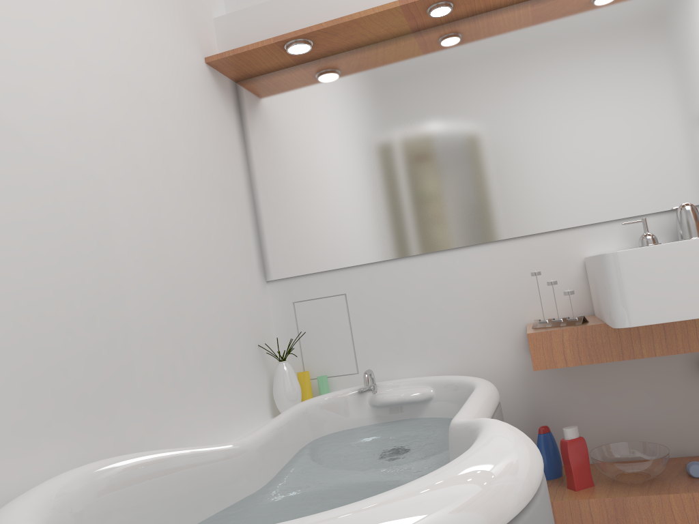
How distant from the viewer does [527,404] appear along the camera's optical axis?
2.30 m

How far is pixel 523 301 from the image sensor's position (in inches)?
91.1

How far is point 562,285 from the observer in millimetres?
2274

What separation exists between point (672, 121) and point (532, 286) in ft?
2.51

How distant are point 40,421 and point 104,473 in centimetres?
19

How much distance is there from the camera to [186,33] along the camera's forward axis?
2298 mm

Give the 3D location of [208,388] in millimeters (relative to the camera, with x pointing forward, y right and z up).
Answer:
(2013, -469, -421)

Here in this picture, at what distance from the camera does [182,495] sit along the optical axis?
4.79 feet

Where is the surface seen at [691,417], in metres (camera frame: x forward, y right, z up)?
(2.15, 1.21, -0.55)

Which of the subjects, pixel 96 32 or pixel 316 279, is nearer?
pixel 96 32

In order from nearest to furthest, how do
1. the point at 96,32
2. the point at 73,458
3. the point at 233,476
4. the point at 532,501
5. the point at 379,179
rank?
1. the point at 532,501
2. the point at 73,458
3. the point at 233,476
4. the point at 96,32
5. the point at 379,179

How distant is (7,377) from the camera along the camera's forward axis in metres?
1.27

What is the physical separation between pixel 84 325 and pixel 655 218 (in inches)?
75.5

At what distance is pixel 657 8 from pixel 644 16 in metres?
0.05

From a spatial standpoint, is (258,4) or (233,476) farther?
(258,4)

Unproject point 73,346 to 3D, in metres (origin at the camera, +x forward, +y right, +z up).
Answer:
(1.46, -0.67, -0.20)

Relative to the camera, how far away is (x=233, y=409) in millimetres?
2145

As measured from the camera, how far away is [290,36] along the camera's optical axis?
2304mm

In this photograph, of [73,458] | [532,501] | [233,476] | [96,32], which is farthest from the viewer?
[96,32]

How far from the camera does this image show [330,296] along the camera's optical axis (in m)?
2.55

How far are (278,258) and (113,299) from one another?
1.02 meters

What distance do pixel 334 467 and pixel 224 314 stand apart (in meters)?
0.72

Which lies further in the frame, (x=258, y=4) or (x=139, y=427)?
(x=258, y=4)
